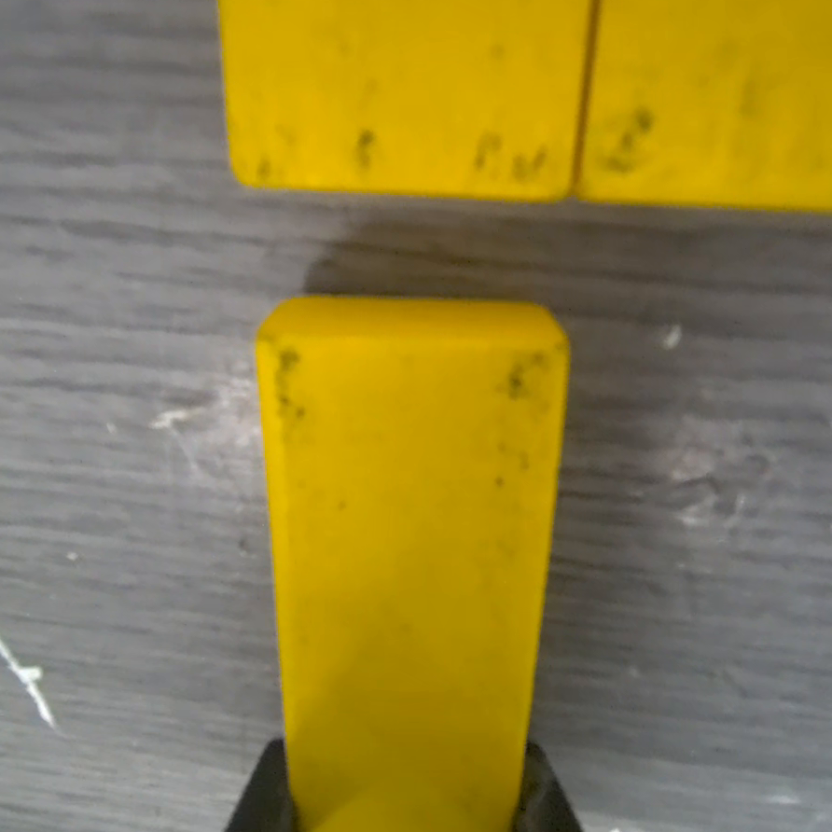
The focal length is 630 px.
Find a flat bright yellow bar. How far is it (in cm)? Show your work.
Position in the image: (407, 531)
Opposite edges: (277, 630), (538, 637)
Apparent span = sqrt((538 - 277)^2 + (637 - 630)^2) = 261 px
Actual span: about 2.8 cm
Distance from the camera = focal length * actual span / apparent span = 630 * 2.8 / 261 = 6.8 cm
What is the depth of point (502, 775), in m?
0.074
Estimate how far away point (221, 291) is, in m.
0.071
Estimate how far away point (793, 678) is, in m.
0.083
